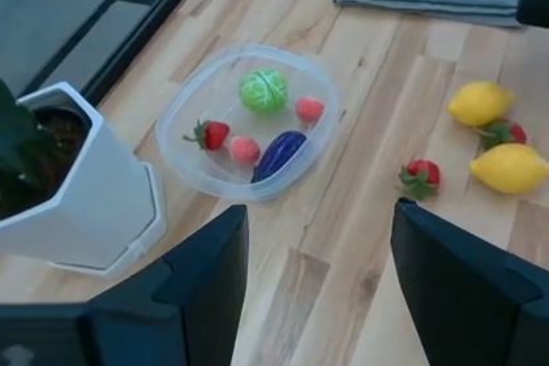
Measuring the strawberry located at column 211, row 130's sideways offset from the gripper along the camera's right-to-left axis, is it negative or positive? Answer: Positive.
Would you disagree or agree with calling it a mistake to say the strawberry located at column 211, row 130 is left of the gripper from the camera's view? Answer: Disagree.
